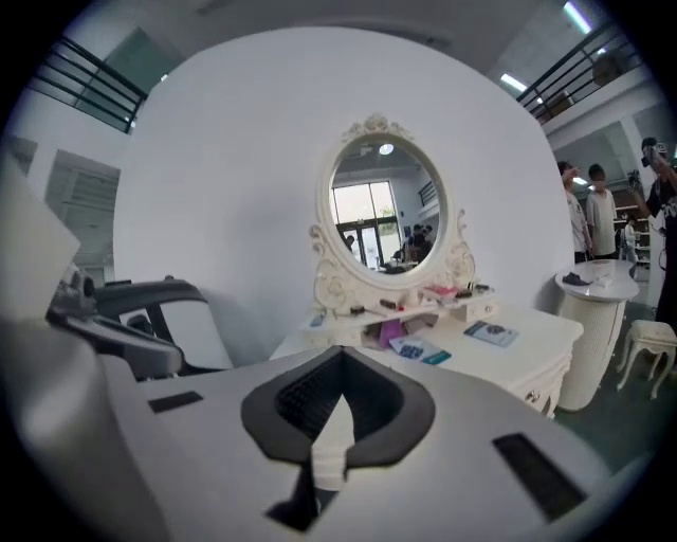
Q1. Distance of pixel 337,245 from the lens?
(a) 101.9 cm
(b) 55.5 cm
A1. (b) 55.5 cm

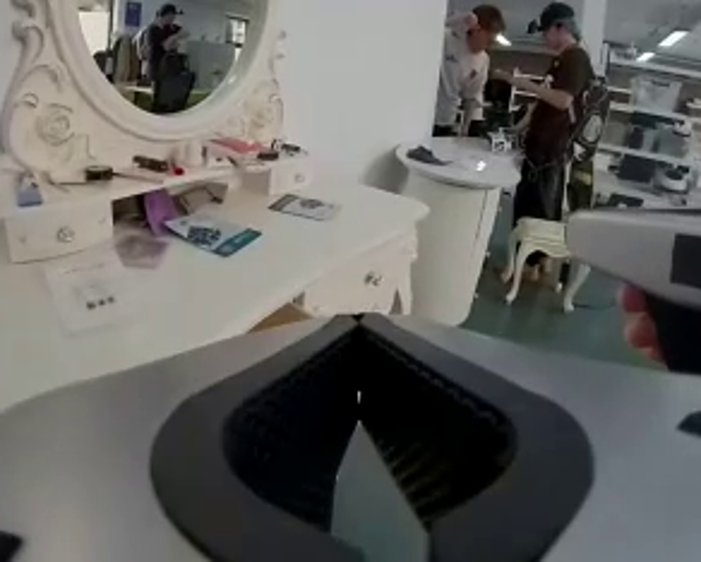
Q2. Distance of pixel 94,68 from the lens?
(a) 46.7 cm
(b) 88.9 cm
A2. (a) 46.7 cm

